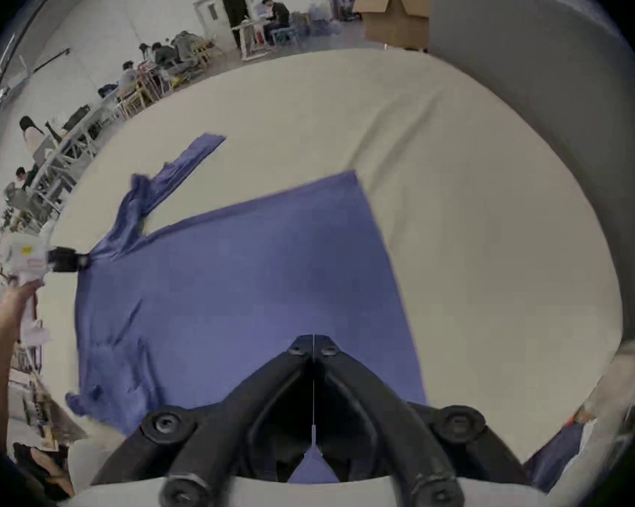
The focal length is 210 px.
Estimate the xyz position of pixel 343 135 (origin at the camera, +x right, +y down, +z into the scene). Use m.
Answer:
(0.049, -0.214, 0.343)

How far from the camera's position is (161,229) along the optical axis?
289 millimetres

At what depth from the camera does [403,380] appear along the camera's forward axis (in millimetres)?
180

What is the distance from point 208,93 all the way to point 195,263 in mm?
765

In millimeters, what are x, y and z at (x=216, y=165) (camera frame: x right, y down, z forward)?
(-189, -164, 342)

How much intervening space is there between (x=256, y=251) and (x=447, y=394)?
0.28m

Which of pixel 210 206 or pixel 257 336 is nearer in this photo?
pixel 257 336

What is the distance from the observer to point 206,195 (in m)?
0.31

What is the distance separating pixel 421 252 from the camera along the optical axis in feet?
0.77

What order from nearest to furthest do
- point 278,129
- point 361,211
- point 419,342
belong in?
point 419,342, point 361,211, point 278,129

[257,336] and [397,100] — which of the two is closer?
[257,336]

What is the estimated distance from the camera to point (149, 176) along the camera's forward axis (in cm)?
36.3

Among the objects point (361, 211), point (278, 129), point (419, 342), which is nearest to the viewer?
point (419, 342)

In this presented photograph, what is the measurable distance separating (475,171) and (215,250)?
1.454 ft

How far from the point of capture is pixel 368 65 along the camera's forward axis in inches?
22.25

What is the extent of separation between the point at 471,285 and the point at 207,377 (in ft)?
1.09

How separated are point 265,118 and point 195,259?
0.35 m

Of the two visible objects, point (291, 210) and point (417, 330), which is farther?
point (291, 210)

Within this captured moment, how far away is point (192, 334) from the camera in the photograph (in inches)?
8.73

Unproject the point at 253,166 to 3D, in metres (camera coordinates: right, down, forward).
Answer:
(-0.108, -0.147, 0.326)

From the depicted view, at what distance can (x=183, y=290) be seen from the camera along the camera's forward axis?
0.24m

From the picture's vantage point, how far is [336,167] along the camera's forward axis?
1.001 feet

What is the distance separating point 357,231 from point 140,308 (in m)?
0.34
